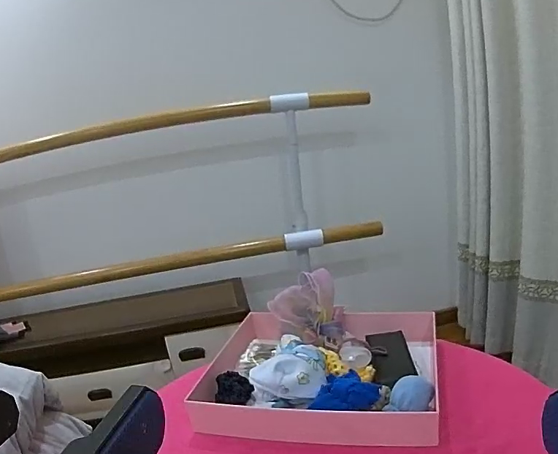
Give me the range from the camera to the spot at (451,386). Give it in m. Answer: About 0.515 meters
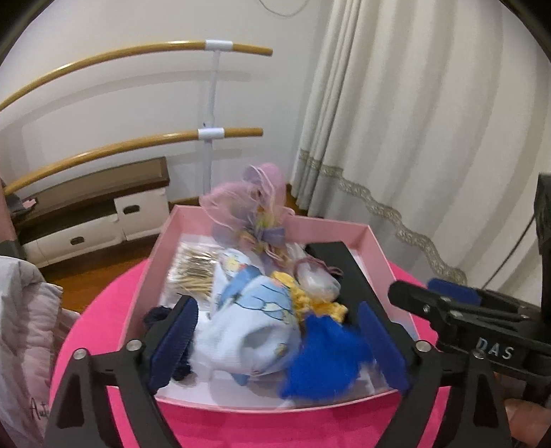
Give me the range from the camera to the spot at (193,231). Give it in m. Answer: About 0.341 meters
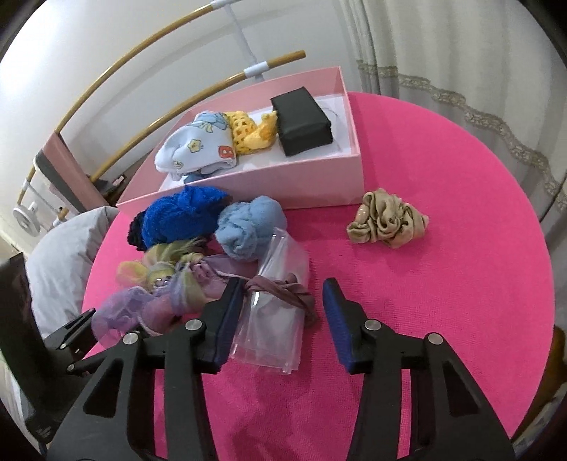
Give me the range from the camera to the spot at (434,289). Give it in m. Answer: About 0.108 meters
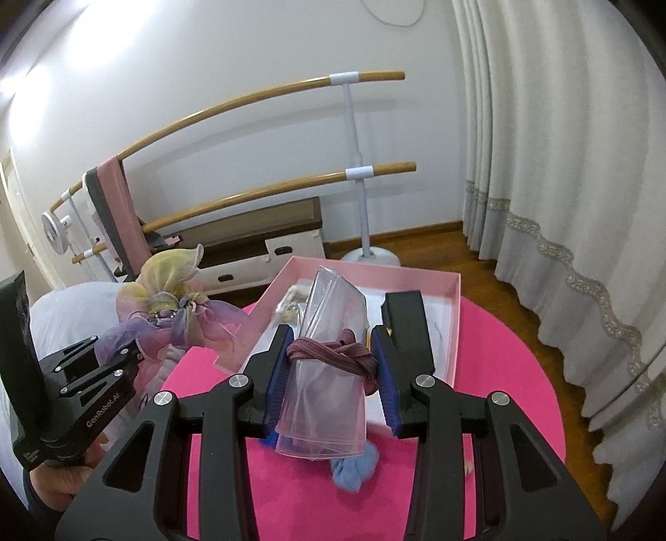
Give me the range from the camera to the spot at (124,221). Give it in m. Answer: About 1.132 meters
